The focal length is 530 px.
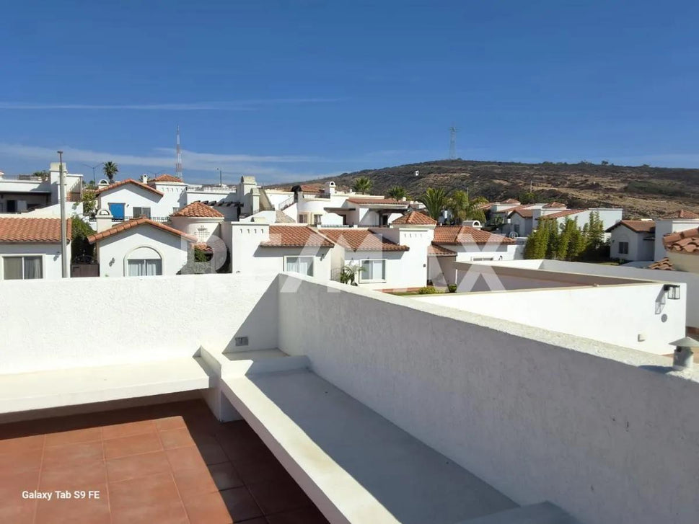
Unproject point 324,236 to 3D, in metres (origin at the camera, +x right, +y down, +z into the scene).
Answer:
(-1.28, -1.31, 26.62)

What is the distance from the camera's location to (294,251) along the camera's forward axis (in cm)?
2539

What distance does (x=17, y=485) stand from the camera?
4887 millimetres

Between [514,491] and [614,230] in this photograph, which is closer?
[514,491]

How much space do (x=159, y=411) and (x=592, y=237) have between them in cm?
4668

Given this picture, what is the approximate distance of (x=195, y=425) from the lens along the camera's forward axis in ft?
21.3

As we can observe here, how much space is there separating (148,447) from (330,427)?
2356 millimetres

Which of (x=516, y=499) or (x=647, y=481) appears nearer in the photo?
(x=647, y=481)

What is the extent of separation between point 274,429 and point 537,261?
13.2m

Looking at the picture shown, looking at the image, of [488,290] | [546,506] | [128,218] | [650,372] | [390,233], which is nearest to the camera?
[650,372]

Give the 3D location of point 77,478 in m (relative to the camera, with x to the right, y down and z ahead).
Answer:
(-2.60, 2.08, 5.04)

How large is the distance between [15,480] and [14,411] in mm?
911

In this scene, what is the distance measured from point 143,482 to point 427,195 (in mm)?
42025

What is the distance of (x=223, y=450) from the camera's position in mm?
5836

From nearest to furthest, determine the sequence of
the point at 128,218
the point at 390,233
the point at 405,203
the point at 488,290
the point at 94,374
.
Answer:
the point at 94,374 < the point at 488,290 < the point at 390,233 < the point at 128,218 < the point at 405,203

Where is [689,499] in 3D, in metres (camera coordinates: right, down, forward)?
(1.51, 1.06, 2.34)

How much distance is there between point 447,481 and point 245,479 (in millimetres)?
2343

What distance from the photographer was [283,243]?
25.2 metres

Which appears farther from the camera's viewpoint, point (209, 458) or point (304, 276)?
point (304, 276)

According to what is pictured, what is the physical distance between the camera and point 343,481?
376 cm

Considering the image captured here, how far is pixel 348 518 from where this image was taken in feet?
10.7

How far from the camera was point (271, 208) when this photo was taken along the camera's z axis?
132ft

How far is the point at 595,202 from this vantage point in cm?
7638
